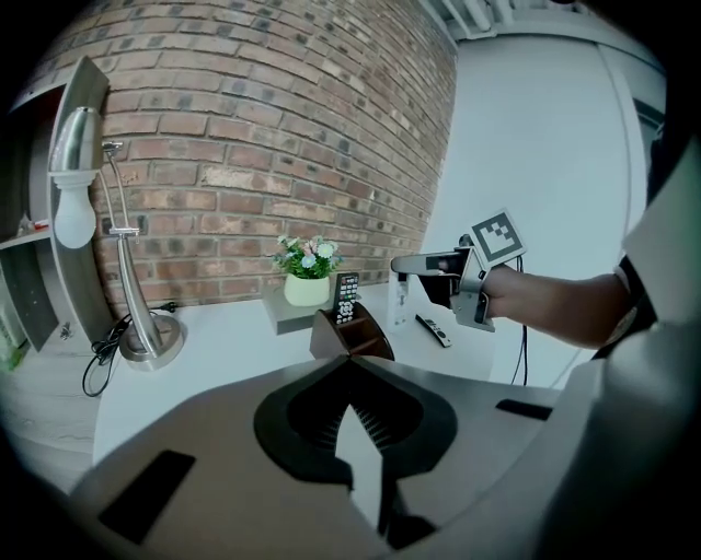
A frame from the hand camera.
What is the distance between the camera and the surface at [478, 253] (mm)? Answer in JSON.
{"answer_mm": 177}

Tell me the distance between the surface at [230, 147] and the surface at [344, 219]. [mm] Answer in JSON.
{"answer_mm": 408}

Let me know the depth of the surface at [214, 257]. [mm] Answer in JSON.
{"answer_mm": 368}

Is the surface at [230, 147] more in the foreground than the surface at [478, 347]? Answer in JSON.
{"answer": true}

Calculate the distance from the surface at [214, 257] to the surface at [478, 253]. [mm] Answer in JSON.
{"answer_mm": 554}

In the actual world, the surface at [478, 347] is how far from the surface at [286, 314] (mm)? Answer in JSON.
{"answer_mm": 669}

